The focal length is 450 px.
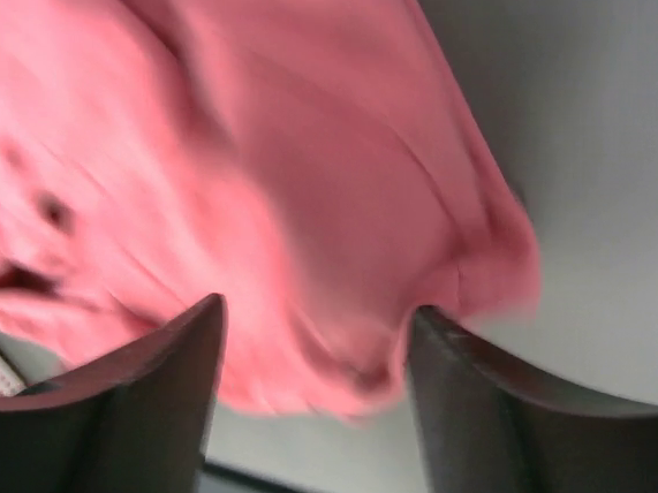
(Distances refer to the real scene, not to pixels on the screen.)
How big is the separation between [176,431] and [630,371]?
16.2cm

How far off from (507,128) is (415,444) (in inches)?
7.80

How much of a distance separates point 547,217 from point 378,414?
161 mm

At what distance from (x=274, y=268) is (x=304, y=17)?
3.14 inches

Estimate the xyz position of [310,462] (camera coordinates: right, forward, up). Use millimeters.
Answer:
(-14, 339, -162)

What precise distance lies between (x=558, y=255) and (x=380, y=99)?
0.081 metres

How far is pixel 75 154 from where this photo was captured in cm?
19.4

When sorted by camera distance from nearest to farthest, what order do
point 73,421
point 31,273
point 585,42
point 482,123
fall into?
point 73,421 → point 585,42 → point 482,123 → point 31,273

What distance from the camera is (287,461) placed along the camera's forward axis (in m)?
0.357

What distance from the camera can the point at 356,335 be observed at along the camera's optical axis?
0.160 m

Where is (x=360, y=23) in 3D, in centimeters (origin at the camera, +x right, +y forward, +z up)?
(0.8, 11.6, 5.8)

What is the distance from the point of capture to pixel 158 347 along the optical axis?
0.096 metres

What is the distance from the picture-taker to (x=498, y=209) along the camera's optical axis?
0.443 ft

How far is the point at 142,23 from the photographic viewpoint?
0.140 metres

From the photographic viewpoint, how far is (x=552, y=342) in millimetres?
175

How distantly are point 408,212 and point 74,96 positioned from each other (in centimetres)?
13.5

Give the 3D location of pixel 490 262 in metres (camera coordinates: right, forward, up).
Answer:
(0.050, 0.141, -0.005)

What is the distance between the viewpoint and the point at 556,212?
0.143 metres

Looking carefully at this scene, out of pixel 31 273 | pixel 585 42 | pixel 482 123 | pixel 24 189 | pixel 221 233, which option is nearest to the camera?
pixel 585 42

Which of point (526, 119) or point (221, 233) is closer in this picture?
point (526, 119)

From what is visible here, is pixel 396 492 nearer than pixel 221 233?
No

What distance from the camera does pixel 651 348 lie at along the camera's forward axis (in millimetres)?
159

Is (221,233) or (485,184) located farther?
(221,233)
